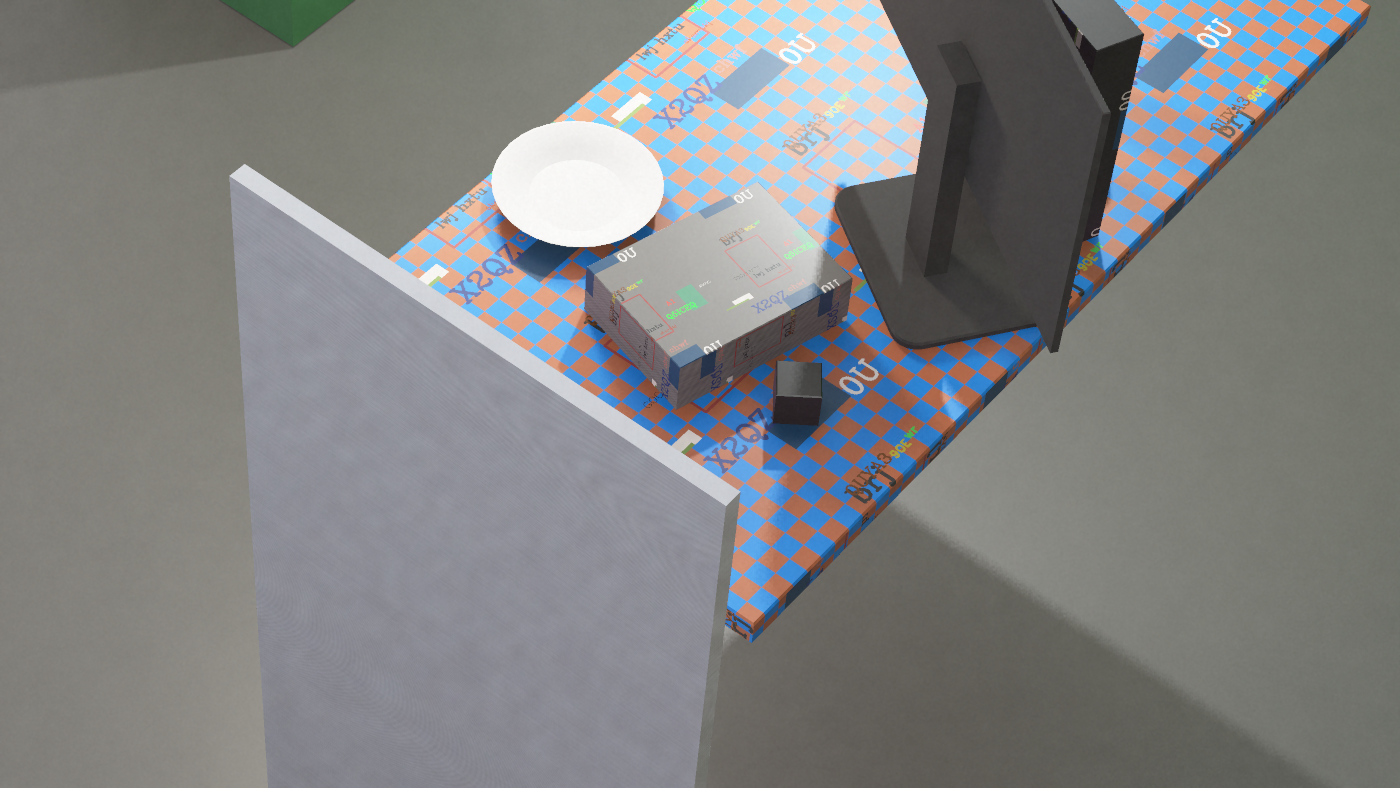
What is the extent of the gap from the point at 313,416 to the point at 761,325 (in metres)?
0.44

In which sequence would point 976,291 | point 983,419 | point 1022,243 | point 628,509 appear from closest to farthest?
point 628,509
point 1022,243
point 976,291
point 983,419

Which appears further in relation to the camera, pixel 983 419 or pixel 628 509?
pixel 983 419

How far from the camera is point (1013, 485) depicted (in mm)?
4308

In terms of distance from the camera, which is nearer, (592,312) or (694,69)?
(592,312)

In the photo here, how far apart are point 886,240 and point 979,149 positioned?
0.21 metres

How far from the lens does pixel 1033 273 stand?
3152 mm

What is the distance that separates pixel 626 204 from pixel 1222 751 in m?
1.13

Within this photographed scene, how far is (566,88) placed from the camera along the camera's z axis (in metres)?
4.71

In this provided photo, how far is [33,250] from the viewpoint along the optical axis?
4.46 metres

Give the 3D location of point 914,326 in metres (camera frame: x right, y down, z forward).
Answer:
(0.211, -0.066, 3.343)

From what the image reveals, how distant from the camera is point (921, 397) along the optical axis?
329.8 centimetres

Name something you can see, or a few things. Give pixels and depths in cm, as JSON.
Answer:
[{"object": "monitor", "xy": [1013, 162], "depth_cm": 314.7}, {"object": "cube", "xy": [797, 393], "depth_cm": 323.4}]

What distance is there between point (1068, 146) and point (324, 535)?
865 millimetres

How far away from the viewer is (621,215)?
3419 mm

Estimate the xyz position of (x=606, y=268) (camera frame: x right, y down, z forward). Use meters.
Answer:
(-0.091, -0.122, 3.295)

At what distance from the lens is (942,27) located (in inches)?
128.61

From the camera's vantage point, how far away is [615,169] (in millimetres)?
3458
